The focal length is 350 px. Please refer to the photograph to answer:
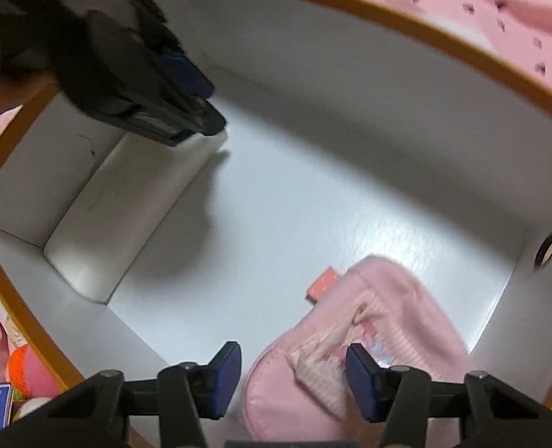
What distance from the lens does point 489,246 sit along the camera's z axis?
0.20 metres

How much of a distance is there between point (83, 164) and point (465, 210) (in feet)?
0.87

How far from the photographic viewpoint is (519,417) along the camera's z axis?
0.06 m

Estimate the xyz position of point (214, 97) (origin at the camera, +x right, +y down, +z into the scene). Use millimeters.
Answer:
(-51, -105, 282)

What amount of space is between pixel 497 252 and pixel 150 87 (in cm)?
21.8

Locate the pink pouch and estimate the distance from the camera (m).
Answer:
[378,321], 0.162 m

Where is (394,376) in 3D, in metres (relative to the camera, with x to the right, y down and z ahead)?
(0.034, 0.043, 0.091)

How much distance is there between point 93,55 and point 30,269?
0.15 m

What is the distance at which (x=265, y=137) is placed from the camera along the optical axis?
0.26m

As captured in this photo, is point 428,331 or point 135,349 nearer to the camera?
point 428,331

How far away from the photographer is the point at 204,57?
0.921 feet

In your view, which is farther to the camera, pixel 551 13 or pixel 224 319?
pixel 551 13

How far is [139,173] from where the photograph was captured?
231 mm

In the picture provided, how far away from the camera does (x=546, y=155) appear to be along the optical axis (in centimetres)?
14.8

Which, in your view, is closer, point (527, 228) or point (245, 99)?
point (527, 228)

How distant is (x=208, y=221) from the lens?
0.24m

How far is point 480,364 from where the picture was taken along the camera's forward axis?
0.16 metres

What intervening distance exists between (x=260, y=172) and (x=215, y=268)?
73mm
